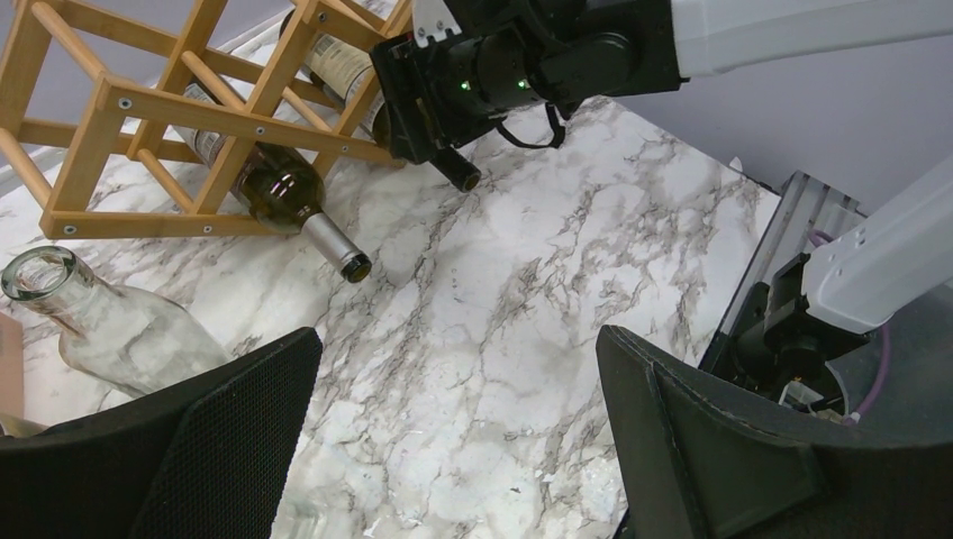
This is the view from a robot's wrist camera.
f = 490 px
- end effector approach distance the bottle at [134, 341]: 63 millimeters
- the bottle at [134, 341] side relative to gripper (left/right): left
- forward gap from the fingertips along the gripper's axis to the wooden wine rack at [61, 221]: 161 millimeters
